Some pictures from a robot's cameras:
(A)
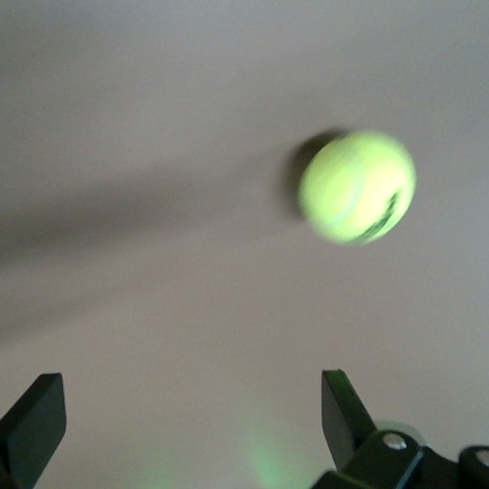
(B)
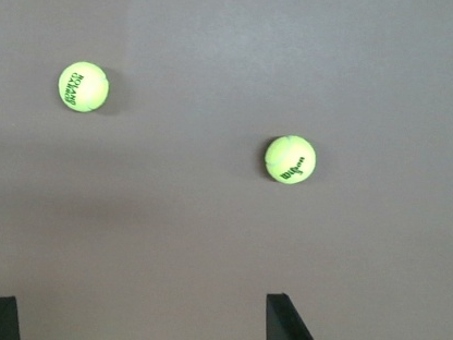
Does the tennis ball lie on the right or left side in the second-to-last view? right
